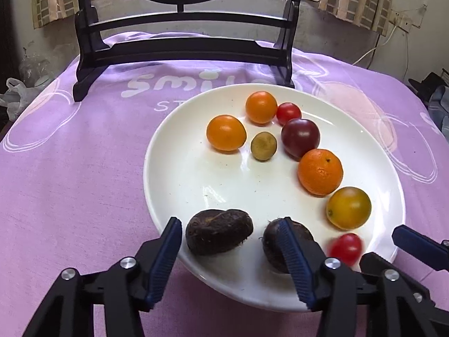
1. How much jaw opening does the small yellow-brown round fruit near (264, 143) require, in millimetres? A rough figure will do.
28
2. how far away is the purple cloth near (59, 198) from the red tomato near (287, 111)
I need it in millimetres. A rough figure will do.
268
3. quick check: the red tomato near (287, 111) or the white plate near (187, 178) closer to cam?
white plate
